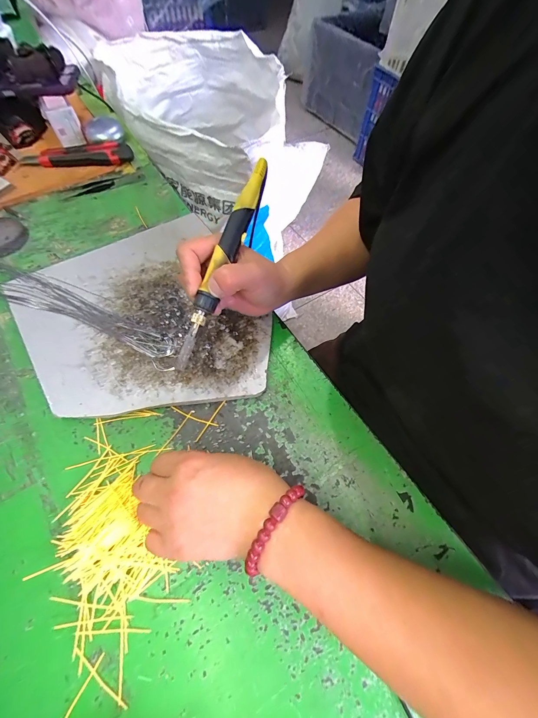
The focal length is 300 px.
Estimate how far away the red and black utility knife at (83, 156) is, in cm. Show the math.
Edges: (20, 158), (133, 153)
Real size across the view ≈ 18.0 cm
Size in the image = √((133 − 20)² + (158 − 153)²) = 113 px
Distance from the camera = focal length × real size / size in the image = 300 × 18.0 / 113 = 47.8 cm
